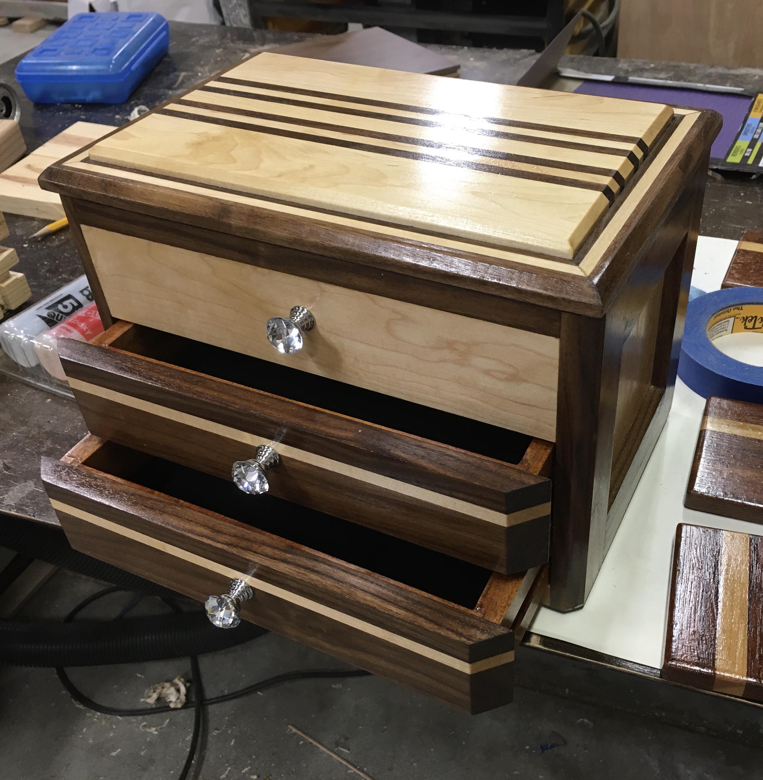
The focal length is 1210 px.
<question>What is the Euclidean distance between the purple cutting mat located at (x=686, y=98) and the blue plastic case located at (x=95, y=58)? Reply in plain English.</question>
<answer>They're about 0.695 m apart.</answer>
<question>What is the Euclidean distance between the striped wooden lid located at (x=397, y=150) and the surface at (x=311, y=314)? Reply in plain English.</question>
<answer>They're about 0.123 m apart.</answer>
<question>What is the Euclidean distance between the surface at (x=33, y=636) and the surface at (x=167, y=434)? Reply in plain English.</question>
<answer>They're about 0.558 m apart.</answer>
<question>I'm trying to figure out if the purple cutting mat located at (x=686, y=98) or the striped wooden lid located at (x=397, y=150) is closer to the camera. Which? Reply in plain English.</question>
<answer>The striped wooden lid is nearer.</answer>
